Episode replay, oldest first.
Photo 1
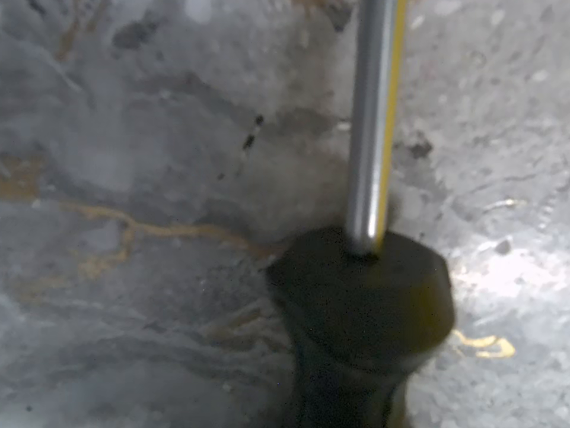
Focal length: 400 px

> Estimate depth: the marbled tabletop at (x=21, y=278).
7.9 cm
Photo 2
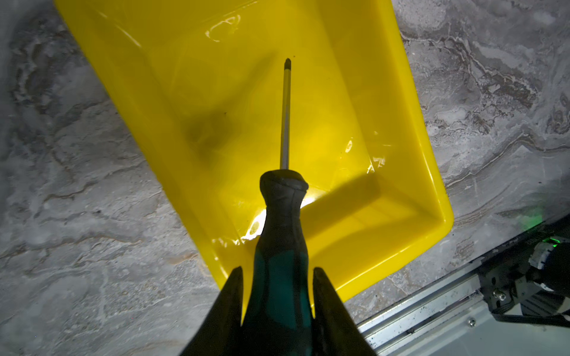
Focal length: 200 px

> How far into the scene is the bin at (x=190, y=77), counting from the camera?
17.8 cm
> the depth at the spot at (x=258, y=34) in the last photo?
18.3 cm
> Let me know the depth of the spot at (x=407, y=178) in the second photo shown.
17.0 cm
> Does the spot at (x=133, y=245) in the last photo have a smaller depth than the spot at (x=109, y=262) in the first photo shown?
no
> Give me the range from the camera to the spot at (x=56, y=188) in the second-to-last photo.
7.2 cm
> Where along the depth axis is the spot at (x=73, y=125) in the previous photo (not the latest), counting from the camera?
6.8 cm
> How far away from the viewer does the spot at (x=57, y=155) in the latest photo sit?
17.3 cm
